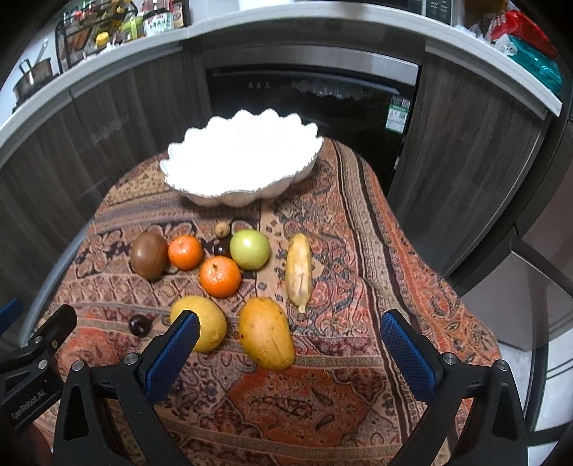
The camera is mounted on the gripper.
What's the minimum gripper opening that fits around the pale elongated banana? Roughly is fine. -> 3 cm
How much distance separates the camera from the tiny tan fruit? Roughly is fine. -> 29 cm
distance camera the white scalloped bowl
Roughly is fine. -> 40 cm
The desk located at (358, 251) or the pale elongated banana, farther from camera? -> The desk
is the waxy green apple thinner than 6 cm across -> Yes
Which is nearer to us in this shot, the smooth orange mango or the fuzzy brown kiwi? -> The smooth orange mango
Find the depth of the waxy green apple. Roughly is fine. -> 25 cm
